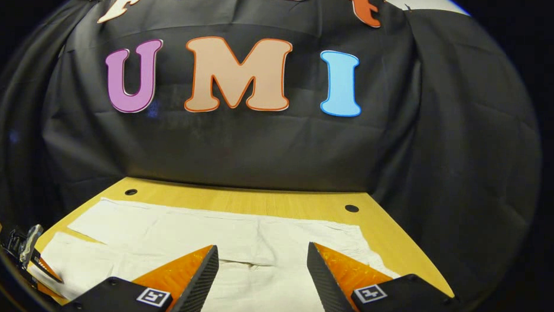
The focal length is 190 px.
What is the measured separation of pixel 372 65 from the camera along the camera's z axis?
561 millimetres

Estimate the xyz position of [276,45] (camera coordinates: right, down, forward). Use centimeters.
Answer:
(0.6, -39.3, 49.6)

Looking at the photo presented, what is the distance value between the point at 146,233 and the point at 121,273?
6.13 inches

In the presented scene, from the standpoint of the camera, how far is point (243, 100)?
0.543 m

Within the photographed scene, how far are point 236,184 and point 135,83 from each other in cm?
54.5

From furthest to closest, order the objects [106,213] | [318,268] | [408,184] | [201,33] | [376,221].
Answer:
[408,184] > [376,221] > [201,33] > [106,213] > [318,268]

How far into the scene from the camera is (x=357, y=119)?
0.615m

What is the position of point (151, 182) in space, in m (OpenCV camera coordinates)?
(-0.491, 0.110, 0.618)

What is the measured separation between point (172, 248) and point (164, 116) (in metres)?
0.444

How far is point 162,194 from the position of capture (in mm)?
548

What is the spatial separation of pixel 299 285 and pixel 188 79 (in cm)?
66.4

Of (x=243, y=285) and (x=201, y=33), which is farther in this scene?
(x=201, y=33)

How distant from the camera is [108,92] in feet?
1.415

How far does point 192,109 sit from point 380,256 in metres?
0.712

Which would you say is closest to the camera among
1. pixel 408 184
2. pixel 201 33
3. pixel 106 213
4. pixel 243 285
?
pixel 243 285

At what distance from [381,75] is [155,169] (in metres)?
0.932

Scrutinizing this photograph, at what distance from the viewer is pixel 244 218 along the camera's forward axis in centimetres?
49.6

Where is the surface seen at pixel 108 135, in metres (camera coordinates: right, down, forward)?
(-0.623, -0.106, 0.492)

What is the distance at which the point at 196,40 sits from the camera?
1.454 feet

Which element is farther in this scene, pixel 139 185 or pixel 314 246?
pixel 139 185

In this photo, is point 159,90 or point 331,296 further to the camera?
point 159,90

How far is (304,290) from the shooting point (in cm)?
26.9

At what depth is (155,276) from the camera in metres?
0.076
